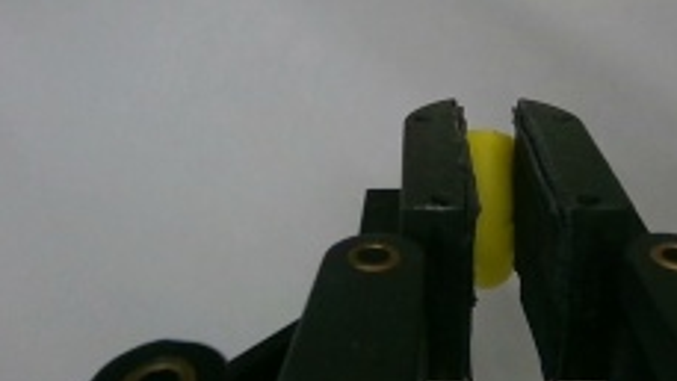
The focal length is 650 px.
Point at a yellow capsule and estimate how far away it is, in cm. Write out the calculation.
Position in the image: (489, 143)
Endpoints: (490, 131), (490, 285)
Apparent size = 285 − 131 = 154 px
Actual size ≈ 2.2 cm
Distance = focal length × actual size ÷ apparent size = 650 × 2.2 ÷ 154 = 9.3 cm
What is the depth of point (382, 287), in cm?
6.6
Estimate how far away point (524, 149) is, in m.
0.089
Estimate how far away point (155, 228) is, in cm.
14.5
